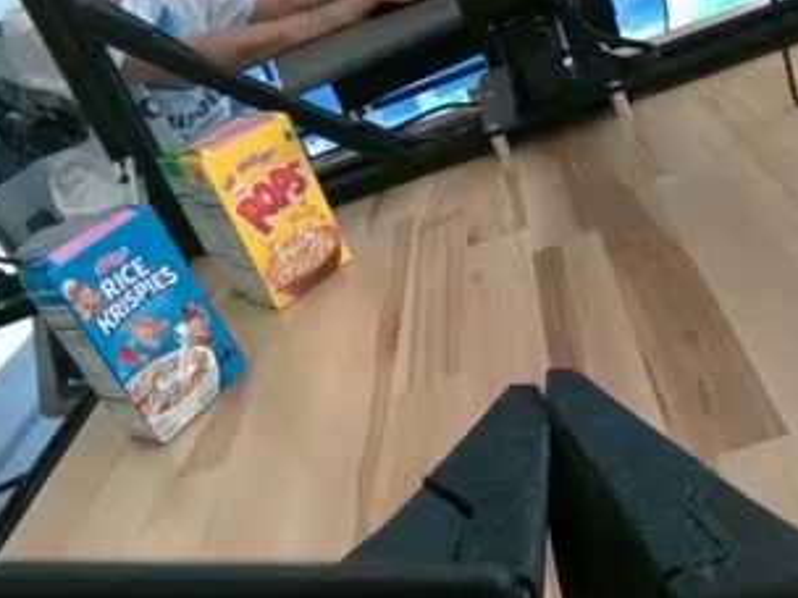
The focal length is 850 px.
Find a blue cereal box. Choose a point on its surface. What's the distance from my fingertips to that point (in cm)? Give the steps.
Where the fingertips would meet: pixel (544, 402), depth ≈ 10.9 cm
Blue cereal box: pixel (122, 300), depth ≈ 48.1 cm
Forward = object depth - fingertip depth = 48.1 - 10.9 = 37.2 cm
Right of the fingertips ≈ -20.4 cm
Down from the fingertips ≈ 0.5 cm
Distance = sqrt(forward^2 + right^2 + down^2) = sqrt(37.2^2 + (-20.4)^2 + 0.5^2) = 42.4 cm
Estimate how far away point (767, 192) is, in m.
0.502
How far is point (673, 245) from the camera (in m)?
0.491
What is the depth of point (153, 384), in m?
0.493
